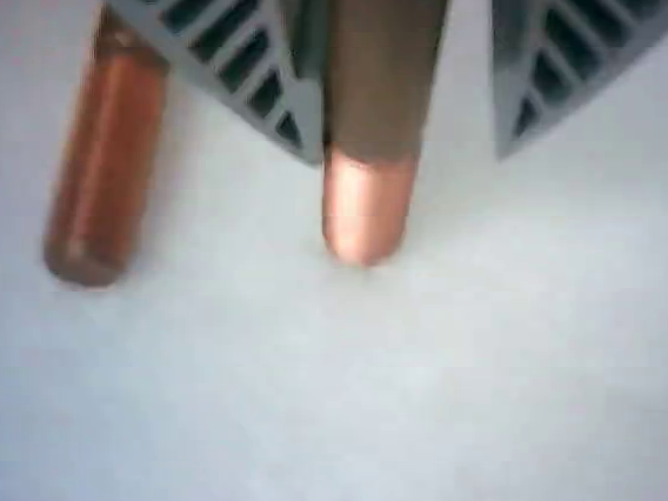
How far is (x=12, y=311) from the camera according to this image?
0.155 meters

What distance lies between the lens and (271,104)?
3.50 inches

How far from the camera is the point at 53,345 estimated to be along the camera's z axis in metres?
0.154

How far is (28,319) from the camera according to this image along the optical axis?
15.5 cm

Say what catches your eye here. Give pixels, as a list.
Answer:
- copper bolt (369, 148)
